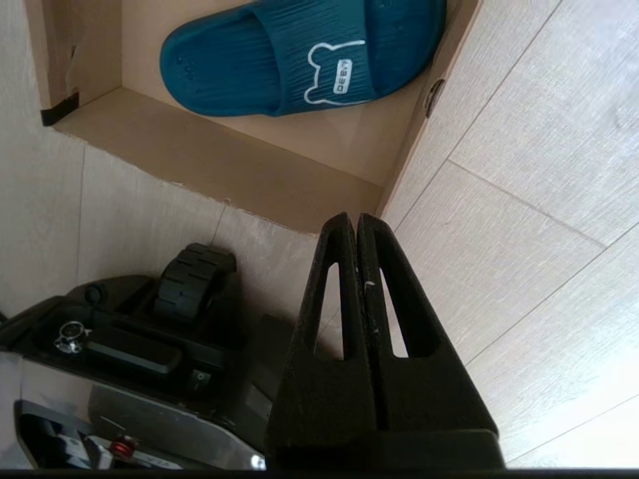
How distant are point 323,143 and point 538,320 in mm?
343

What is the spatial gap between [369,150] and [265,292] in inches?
11.03

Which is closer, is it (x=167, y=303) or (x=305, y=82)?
(x=305, y=82)

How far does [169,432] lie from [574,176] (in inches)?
18.20

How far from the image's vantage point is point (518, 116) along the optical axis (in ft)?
1.319

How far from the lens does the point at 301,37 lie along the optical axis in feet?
1.133

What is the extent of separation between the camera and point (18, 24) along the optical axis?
48.8 cm

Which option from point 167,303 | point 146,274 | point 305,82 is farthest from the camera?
point 146,274

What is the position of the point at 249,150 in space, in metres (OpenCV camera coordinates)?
(-0.074, -0.095, 0.459)

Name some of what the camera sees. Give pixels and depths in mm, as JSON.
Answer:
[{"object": "boxed slipper", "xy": [290, 59], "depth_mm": 352}, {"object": "shoebox", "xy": [211, 166], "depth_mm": 427}]

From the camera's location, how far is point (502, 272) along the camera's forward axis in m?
0.506

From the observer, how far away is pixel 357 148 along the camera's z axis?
45.6 cm

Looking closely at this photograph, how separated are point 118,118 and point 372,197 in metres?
0.275

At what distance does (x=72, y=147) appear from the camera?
1.885ft

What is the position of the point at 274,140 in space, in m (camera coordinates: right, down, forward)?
(-0.049, -0.109, 0.471)

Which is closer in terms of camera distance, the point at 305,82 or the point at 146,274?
the point at 305,82

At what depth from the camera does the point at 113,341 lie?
16.77 inches

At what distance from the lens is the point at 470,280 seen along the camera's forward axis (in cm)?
52.4
